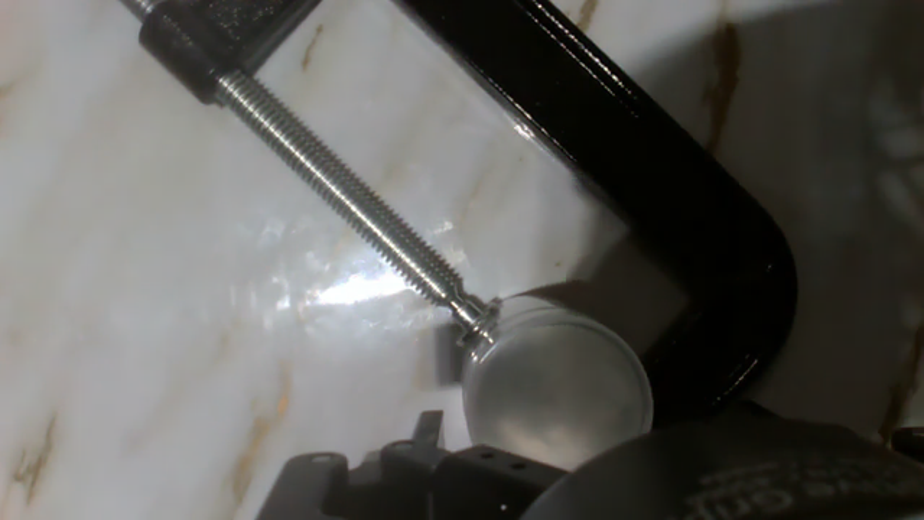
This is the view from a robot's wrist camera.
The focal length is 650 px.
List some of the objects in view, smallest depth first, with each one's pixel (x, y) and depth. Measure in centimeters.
1. translucent white round container: [553, 384], 23.0 cm
2. black C-clamp: [735, 265], 28.9 cm

